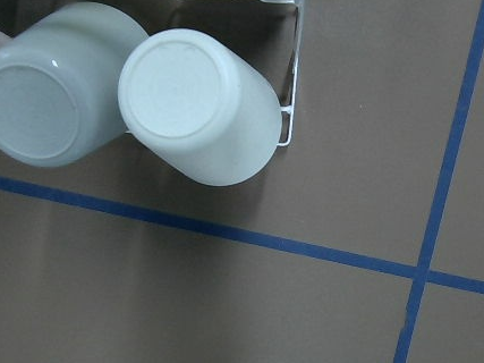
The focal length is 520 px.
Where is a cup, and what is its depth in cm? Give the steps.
Position in the image: (44, 91)
Edge pixels: (30, 27), (105, 142)
Apparent span = √((105 − 30)² + (142 − 27)²) = 137 px
Physical span ≈ 6.5 cm
Distance = focal length × physical span / apparent span = 520 × 6.5 / 137 = 24.7 cm
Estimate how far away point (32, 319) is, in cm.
40.8
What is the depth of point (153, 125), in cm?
23.5
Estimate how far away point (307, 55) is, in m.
0.397
